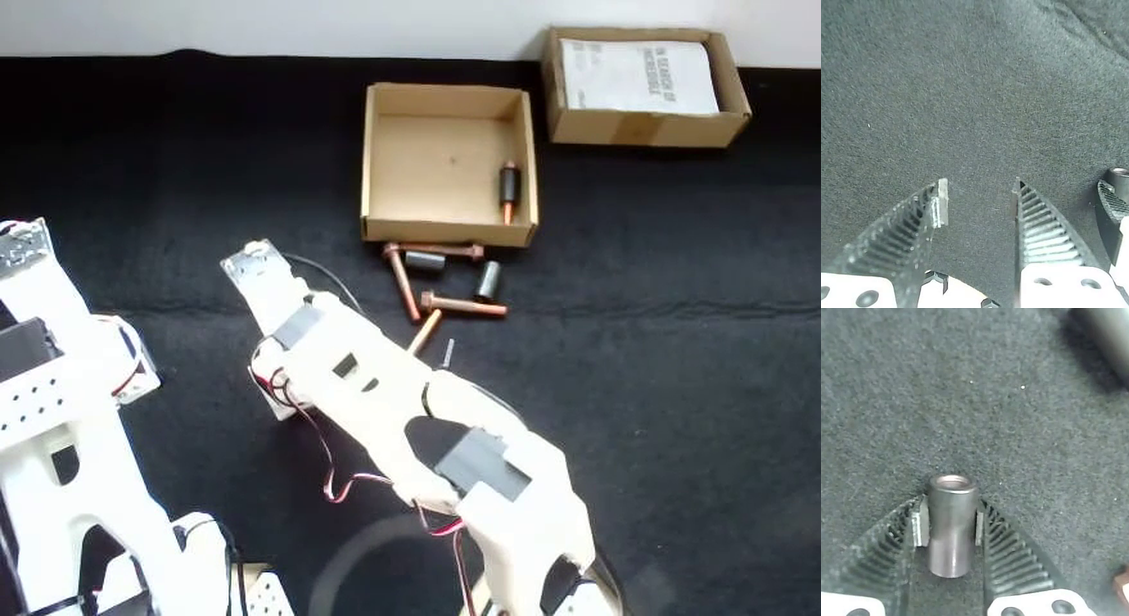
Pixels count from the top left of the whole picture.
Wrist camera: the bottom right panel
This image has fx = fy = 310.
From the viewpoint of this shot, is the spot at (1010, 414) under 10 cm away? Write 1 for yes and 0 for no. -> 0
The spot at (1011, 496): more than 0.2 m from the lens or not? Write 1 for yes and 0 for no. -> 0
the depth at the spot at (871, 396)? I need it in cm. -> roughly 13 cm
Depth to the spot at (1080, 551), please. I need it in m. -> roughly 0.14 m
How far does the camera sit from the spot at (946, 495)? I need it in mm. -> roughly 109 mm
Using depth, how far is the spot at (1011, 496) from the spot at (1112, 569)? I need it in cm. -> roughly 5 cm
